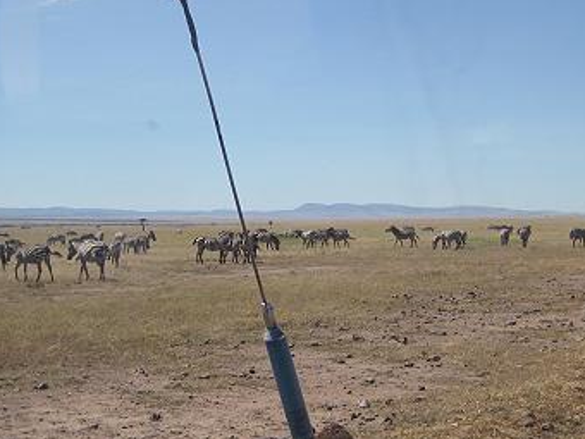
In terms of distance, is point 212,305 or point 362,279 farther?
point 362,279

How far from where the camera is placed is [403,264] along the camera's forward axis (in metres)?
37.5

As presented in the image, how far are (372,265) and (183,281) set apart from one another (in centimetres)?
863

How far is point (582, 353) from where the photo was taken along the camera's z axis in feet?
39.7

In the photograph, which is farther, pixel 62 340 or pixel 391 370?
pixel 62 340

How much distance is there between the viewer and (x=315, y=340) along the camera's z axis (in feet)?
50.1

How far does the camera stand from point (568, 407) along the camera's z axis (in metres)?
8.67

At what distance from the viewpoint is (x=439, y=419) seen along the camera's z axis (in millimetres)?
9032

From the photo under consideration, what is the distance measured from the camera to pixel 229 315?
1838 centimetres

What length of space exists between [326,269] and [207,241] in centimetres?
1030

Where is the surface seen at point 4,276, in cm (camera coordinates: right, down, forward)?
(-966, 191, 3423)

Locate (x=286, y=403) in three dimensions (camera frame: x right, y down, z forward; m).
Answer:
(-0.02, 0.50, 2.76)

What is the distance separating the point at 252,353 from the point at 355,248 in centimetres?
4074

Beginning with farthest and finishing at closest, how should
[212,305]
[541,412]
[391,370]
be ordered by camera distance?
[212,305], [391,370], [541,412]

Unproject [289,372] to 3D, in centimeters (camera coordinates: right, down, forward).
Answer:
(-1, 42, 279)

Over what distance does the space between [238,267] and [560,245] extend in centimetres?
2583

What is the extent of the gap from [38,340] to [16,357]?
5.51 feet

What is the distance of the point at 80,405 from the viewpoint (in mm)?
10324

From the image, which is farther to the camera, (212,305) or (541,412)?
(212,305)

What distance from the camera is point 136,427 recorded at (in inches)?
361

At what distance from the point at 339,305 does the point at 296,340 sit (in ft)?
16.5

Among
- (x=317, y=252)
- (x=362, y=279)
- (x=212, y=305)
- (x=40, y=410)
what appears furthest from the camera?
(x=317, y=252)

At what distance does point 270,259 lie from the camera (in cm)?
4463
